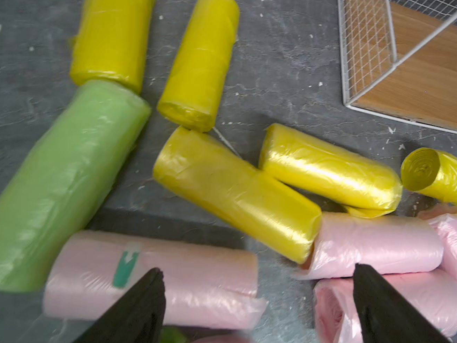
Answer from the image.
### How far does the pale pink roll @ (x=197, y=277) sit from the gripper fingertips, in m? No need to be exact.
0.09 meters

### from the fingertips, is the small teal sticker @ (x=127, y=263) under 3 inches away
no

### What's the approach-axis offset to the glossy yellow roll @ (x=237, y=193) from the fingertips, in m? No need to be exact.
0.09 meters

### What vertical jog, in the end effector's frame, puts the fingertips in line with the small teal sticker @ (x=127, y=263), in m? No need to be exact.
down 0.04 meters

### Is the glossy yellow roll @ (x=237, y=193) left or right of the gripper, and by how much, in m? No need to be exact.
left 0.02 meters

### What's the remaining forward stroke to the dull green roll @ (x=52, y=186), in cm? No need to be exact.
7 centimeters

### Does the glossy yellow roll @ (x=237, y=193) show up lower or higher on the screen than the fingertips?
higher

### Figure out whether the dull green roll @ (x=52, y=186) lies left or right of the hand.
left

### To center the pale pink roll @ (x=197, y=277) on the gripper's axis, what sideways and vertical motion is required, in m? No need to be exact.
left 0.04 meters, down 0.06 meters

